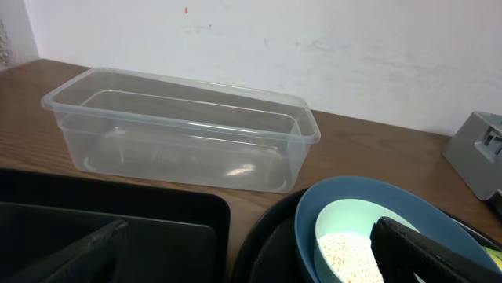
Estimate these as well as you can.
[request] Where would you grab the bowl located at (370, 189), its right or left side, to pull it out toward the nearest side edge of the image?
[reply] right
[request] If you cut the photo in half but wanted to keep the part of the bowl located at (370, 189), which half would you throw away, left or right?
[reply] left
